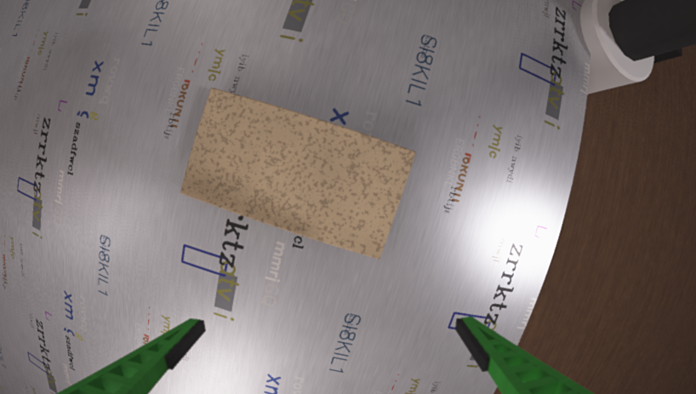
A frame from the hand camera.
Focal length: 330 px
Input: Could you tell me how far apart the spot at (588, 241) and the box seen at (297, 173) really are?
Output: 1435 mm
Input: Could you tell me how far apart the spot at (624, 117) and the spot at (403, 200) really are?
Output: 1545 mm
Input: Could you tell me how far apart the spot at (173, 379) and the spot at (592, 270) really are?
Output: 1555 mm
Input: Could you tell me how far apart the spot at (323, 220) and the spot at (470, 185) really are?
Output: 104 mm
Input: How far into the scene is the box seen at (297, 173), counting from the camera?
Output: 191 mm
